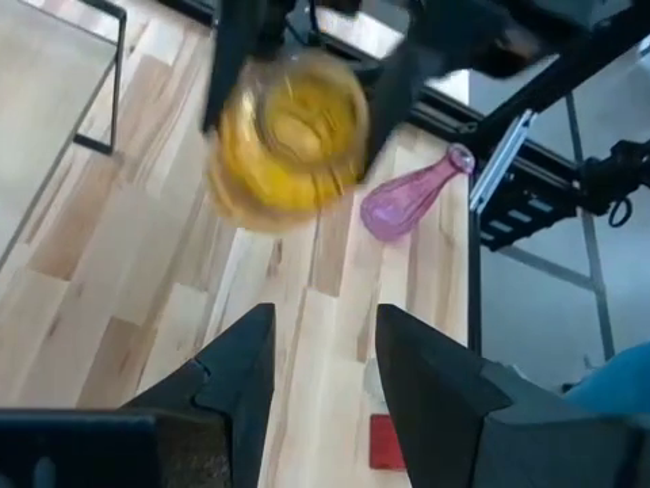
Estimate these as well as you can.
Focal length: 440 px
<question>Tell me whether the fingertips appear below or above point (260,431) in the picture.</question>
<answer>In the picture, the fingertips are above point (260,431).</answer>
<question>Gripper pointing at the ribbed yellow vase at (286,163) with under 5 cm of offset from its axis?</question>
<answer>Yes.</answer>
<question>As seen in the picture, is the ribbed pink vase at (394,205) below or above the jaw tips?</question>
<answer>In the picture, the ribbed pink vase at (394,205) is above the jaw tips.</answer>
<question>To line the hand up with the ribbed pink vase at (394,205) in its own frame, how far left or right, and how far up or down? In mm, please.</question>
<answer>Move the gripper 112 mm right and 75 mm down.</answer>
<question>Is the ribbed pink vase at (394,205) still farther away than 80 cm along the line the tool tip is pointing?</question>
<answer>No.</answer>
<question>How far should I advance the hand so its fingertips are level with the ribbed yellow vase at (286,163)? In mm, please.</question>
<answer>Roughly 50 mm.</answer>
